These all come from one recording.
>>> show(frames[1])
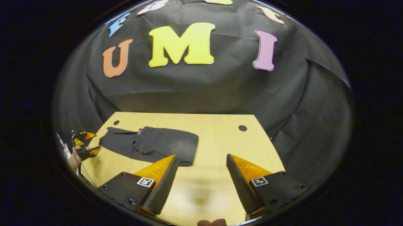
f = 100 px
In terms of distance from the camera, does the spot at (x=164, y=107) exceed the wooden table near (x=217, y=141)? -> yes
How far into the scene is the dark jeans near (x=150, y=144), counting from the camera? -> 39.5 centimeters
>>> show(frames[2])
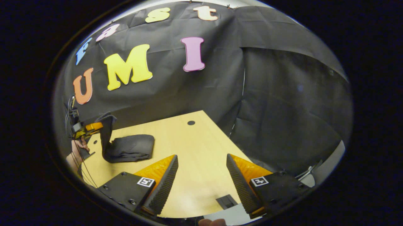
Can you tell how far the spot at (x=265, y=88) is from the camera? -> 71.1 centimeters
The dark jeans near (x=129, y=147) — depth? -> 42.5 centimeters
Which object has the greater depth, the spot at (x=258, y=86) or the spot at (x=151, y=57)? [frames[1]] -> the spot at (x=258, y=86)
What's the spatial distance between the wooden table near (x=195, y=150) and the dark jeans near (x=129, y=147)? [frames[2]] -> 37.5 centimeters
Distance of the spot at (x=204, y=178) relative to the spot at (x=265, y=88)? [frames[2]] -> 85.3 centimeters
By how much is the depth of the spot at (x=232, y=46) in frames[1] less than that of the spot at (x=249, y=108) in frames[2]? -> 53.4 centimeters
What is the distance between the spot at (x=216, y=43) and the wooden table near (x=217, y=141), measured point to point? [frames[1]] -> 58.7 centimeters
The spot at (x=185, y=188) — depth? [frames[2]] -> 29.7 centimeters
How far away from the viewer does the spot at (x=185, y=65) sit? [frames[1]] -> 47.2 centimeters
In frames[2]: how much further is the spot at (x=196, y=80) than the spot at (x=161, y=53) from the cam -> 21.7 centimeters
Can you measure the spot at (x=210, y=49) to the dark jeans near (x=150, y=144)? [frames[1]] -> 59.8 centimeters
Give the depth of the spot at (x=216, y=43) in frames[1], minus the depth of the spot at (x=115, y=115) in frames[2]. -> -19.7 centimeters
